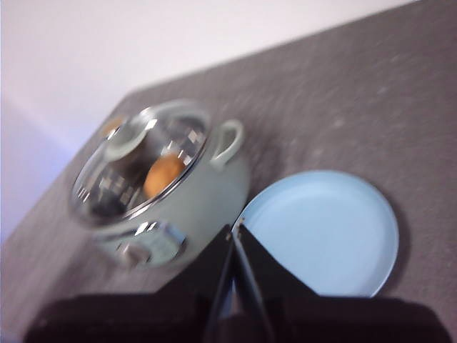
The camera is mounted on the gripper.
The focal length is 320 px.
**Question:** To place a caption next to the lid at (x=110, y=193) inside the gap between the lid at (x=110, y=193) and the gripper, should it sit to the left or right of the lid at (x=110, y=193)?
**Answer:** right

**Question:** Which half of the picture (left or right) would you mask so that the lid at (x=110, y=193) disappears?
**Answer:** left

